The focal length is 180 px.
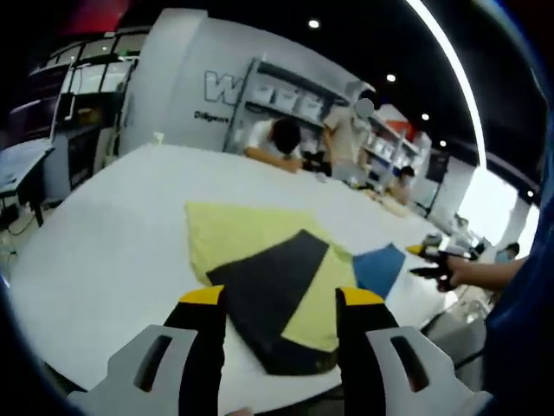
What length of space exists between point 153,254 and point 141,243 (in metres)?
0.04

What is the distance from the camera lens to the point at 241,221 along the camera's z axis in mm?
458

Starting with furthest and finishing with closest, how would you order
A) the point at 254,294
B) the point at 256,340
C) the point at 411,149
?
the point at 411,149 → the point at 254,294 → the point at 256,340

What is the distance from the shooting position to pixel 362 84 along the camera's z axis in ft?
7.45

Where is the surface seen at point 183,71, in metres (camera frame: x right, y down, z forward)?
(-1.448, -2.040, 1.868)

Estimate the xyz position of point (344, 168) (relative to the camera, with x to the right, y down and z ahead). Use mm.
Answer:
(584, -379, 1625)

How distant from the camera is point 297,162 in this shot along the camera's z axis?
4.063ft

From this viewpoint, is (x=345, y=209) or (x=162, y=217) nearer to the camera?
(x=162, y=217)

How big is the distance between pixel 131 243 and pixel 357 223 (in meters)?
0.76

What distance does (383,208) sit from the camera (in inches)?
47.48

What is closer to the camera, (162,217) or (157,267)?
(157,267)

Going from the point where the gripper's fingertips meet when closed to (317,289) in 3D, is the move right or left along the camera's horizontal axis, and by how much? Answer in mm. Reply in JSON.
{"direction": "right", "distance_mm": 70}

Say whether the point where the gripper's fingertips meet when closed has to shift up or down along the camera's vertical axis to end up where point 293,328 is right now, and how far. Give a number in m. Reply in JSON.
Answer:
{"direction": "down", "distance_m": 0.125}

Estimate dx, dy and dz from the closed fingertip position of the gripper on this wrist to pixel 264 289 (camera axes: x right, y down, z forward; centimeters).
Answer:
(-2.6, 8.3, 16.3)

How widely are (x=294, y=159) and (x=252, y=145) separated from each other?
33.0 cm

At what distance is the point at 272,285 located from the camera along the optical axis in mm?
300

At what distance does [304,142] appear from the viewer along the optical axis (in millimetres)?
2723

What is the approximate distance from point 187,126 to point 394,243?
2.92 m

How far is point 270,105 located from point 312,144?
3.556ft

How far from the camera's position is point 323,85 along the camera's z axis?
7.009 ft

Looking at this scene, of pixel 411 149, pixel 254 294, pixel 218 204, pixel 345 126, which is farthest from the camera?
pixel 411 149

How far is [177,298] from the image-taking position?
0.688 ft

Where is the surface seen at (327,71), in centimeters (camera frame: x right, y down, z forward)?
(84.1, -250.7, 259.4)

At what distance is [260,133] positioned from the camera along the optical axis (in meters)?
1.28

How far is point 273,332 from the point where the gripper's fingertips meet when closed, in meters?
0.15

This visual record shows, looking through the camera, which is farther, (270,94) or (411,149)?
(411,149)

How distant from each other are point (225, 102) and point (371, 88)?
2.40 meters
